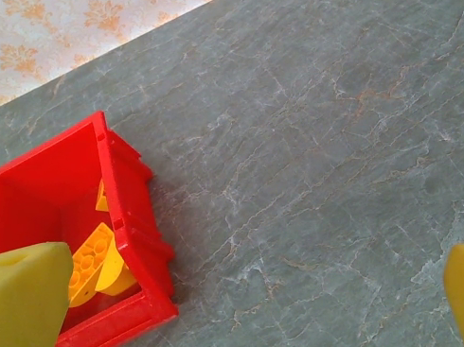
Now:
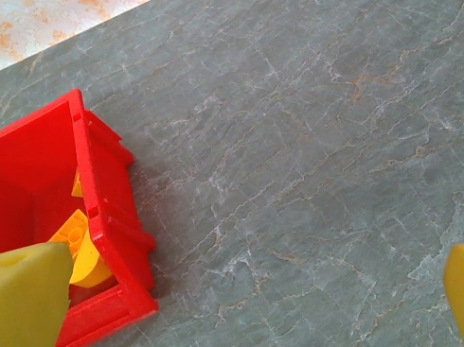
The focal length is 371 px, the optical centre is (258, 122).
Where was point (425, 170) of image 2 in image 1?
[426, 180]
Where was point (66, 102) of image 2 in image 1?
[91, 123]
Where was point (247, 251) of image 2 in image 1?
[260, 259]
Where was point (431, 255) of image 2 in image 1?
[432, 260]
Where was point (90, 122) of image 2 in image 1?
[113, 141]
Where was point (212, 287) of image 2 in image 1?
[228, 294]
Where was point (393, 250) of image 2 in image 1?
[396, 255]
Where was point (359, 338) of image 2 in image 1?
[366, 340]
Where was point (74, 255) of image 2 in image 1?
[98, 264]
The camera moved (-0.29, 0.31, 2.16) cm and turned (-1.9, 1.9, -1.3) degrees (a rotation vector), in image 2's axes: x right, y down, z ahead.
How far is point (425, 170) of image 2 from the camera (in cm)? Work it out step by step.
Same point in image 1: (426, 180)
Lens distortion: small
With the camera's turn undone = (426, 180) rotated by (1.9, -1.9, 1.3) degrees = (409, 170)
Parallax in x = 409 − 425 = -16 px
Pixels from centre = 409 − 258 = 151 px
Depth = (focal length × move right − pixels from centre × move ahead) ÷ parallax = (371 × (-0.29) − 151 × 2.16) ÷ (-16) = (-107.59 − 326.16) ÷ (-16) = -433.75 ÷ (-16) = 27.1 cm
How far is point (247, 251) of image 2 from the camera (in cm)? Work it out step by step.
Same point in image 1: (260, 259)
Lens distortion: small
With the camera's turn undone = (260, 259) rotated by (1.9, -1.9, 1.3) degrees = (245, 245)
Parallax in y = 245 − 251 = -6 px, too small to triangulate
Depth ≈ 27.2 cm
